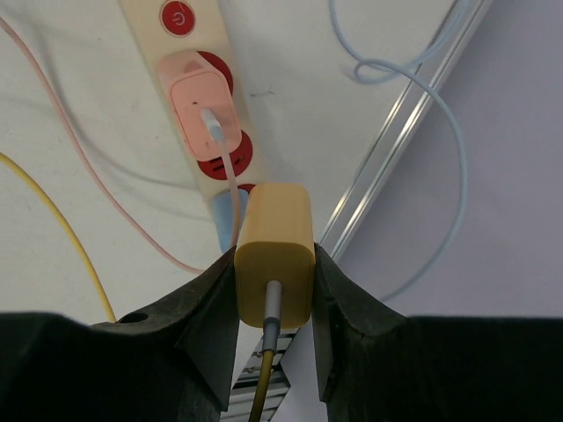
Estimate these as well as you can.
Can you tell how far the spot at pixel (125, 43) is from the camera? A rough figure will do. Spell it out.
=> nineteen centimetres
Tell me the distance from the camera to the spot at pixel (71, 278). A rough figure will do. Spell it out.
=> twenty-five centimetres
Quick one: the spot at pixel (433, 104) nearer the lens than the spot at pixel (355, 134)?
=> no
